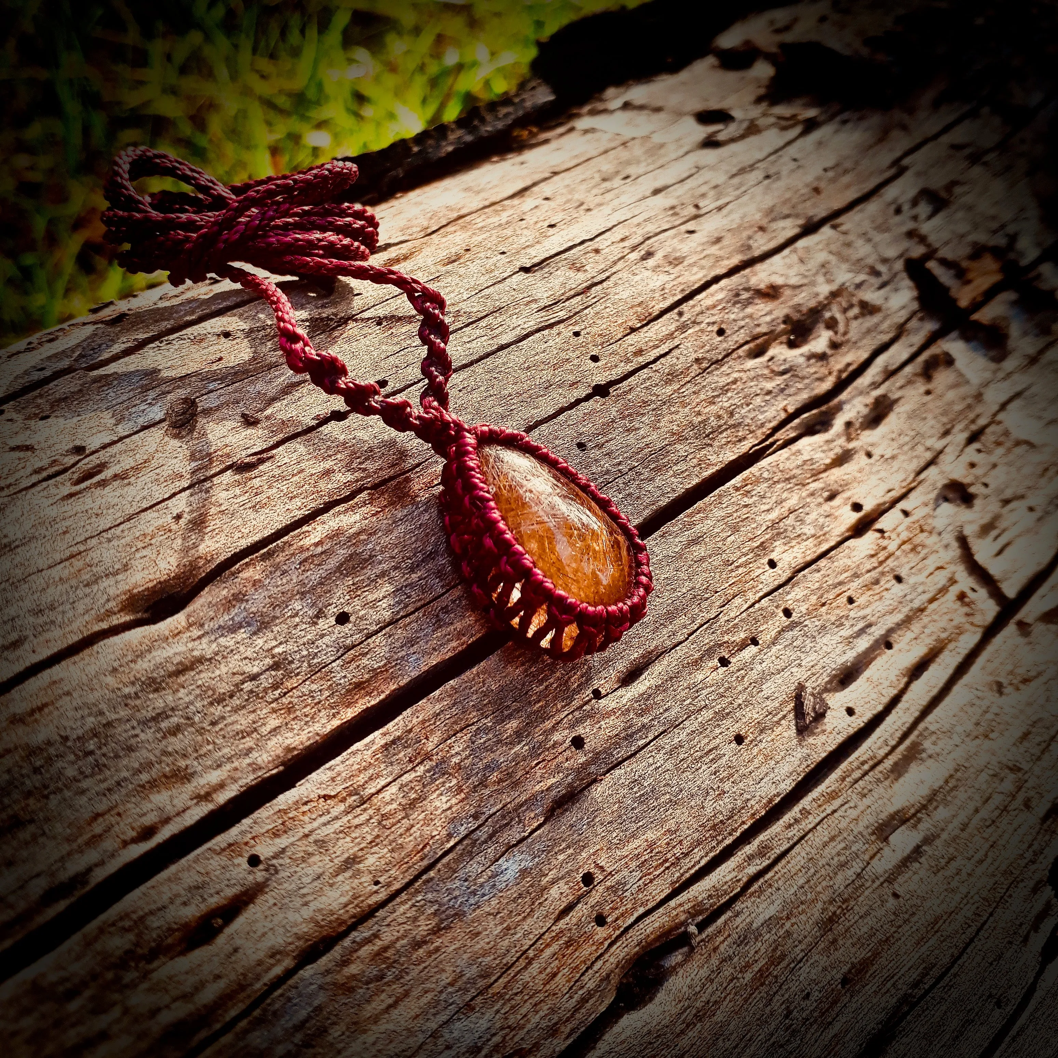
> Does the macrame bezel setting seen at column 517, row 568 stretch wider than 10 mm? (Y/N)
Y
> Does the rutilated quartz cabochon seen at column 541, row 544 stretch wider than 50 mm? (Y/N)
N
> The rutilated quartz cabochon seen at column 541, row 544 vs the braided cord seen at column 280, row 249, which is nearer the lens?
the rutilated quartz cabochon
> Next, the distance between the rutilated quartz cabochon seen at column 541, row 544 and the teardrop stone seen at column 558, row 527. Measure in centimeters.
0.4 cm
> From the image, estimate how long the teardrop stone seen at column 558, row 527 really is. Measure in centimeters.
3.2 cm
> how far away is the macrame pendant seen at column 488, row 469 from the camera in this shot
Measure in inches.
6.1 in
